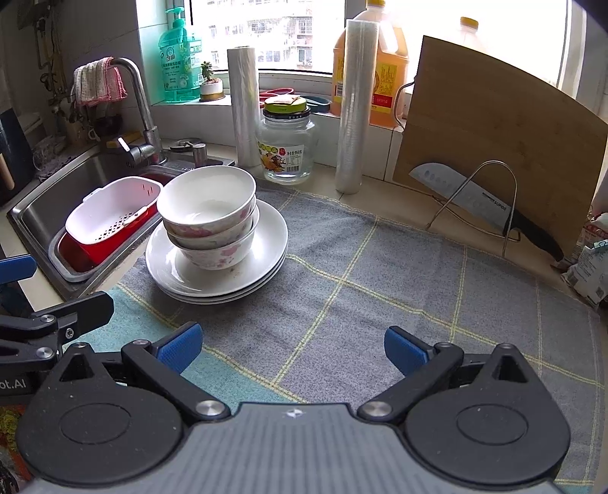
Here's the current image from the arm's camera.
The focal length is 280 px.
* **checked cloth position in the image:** (380, 288)
